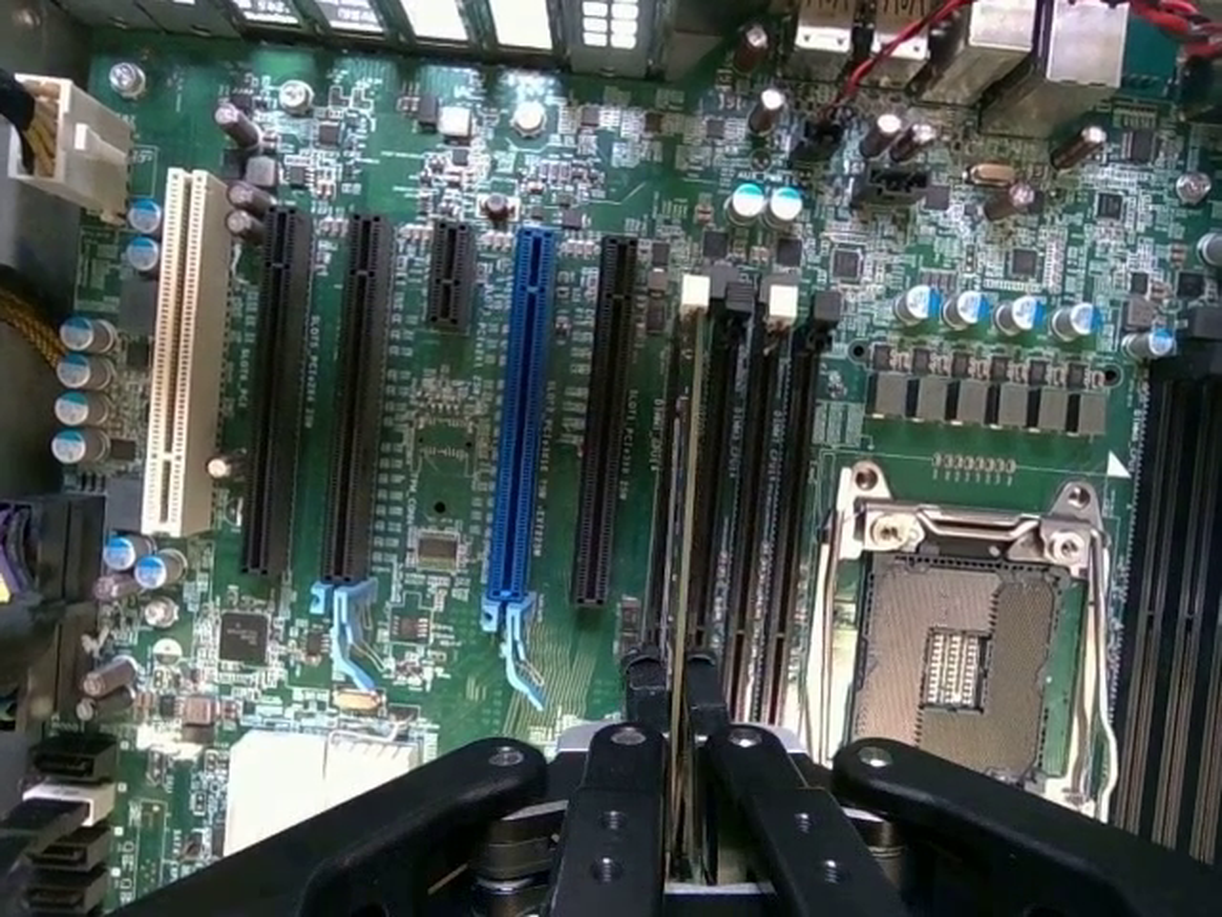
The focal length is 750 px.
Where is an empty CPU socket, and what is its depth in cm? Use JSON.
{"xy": [955, 669], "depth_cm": 19.1}
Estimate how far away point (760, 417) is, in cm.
18.7
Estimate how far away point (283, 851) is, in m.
0.079
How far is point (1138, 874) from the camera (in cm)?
7.5
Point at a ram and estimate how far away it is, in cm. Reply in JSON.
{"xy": [676, 459], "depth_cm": 18.9}
